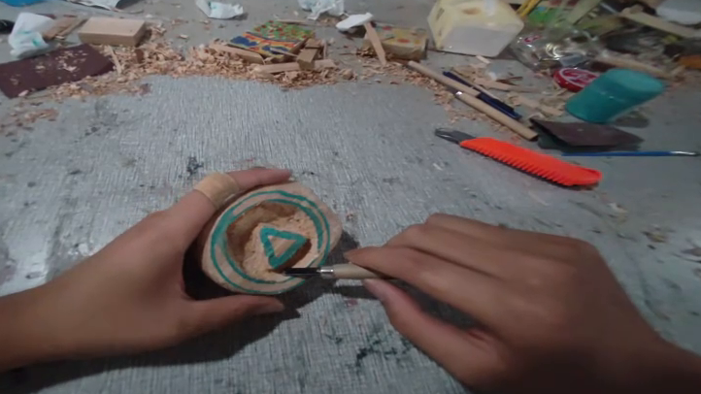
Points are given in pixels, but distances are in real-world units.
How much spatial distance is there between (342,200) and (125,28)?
1.322 feet

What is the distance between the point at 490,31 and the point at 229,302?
54.9cm

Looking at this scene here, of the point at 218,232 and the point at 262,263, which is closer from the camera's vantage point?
the point at 218,232

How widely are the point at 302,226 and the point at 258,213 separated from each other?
32 millimetres

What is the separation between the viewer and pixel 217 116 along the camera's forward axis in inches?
11.62

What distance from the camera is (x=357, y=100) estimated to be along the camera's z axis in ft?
1.21

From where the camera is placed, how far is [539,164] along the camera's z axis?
0.35 m

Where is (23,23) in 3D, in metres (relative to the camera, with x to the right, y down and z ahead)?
(-0.374, -0.268, 0.264)

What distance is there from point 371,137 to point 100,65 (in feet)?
1.09

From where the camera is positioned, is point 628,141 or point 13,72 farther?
point 628,141

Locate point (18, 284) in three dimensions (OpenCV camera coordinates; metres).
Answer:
(-0.208, 0.076, 0.162)

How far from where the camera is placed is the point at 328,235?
205mm

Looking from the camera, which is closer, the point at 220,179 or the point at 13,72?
the point at 220,179

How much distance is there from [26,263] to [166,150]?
150mm

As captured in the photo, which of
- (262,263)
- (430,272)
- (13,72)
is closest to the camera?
(430,272)

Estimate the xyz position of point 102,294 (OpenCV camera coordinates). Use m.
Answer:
(-0.108, 0.058, 0.122)

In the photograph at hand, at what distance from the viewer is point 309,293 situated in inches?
8.58

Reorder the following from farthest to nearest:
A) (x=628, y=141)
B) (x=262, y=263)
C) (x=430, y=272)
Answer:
(x=628, y=141) > (x=262, y=263) > (x=430, y=272)

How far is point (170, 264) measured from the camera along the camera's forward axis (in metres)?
0.14

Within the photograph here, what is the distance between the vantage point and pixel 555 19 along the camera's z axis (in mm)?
615

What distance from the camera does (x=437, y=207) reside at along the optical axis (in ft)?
0.97

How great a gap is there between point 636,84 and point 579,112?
0.06 meters

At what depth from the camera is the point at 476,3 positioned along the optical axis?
451 millimetres
